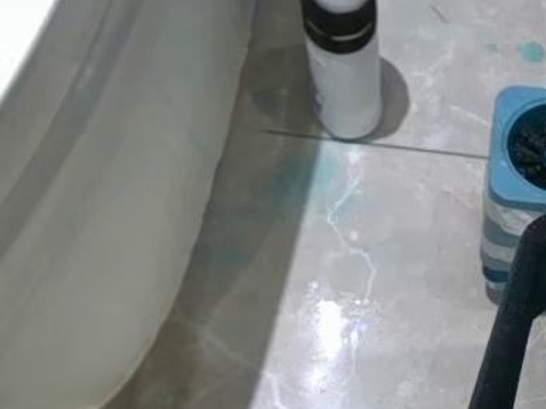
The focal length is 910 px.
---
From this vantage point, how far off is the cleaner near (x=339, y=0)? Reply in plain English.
The cleaner near (x=339, y=0) has a depth from the camera of 71 centimeters.
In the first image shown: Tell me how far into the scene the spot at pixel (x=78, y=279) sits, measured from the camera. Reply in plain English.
The camera is separated from the spot at pixel (x=78, y=279) by 66 centimeters.
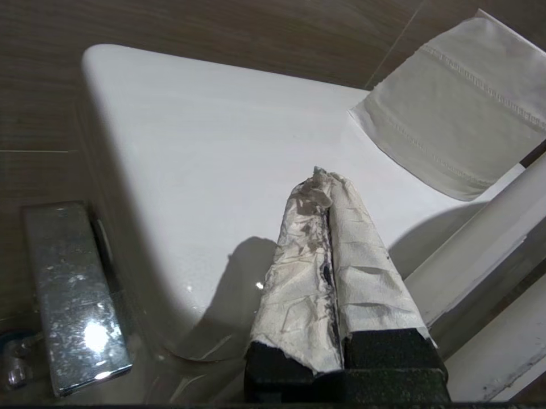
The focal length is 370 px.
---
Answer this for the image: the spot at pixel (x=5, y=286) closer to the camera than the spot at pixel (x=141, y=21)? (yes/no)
No.
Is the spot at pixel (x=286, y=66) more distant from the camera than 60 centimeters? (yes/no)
No.
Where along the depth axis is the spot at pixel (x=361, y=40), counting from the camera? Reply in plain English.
The range from the camera to the spot at pixel (x=361, y=40) is 40 centimeters.
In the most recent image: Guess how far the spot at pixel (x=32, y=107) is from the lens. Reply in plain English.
Measured from the camera, the spot at pixel (x=32, y=107) is 31 centimeters away.
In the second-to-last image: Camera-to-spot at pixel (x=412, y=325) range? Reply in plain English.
The camera's distance to the spot at pixel (x=412, y=325) comes out to 77 centimeters.
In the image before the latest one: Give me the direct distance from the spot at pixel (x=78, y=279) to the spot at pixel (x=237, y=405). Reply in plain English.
The spot at pixel (x=237, y=405) lies at a distance from the spot at pixel (x=78, y=279) of about 17 centimeters.
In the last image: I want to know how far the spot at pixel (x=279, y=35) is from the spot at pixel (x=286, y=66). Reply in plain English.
The spot at pixel (x=279, y=35) and the spot at pixel (x=286, y=66) are 4 centimeters apart.
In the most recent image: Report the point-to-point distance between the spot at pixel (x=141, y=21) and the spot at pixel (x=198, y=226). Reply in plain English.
The spot at pixel (x=198, y=226) lies at a distance from the spot at pixel (x=141, y=21) of about 22 centimeters.
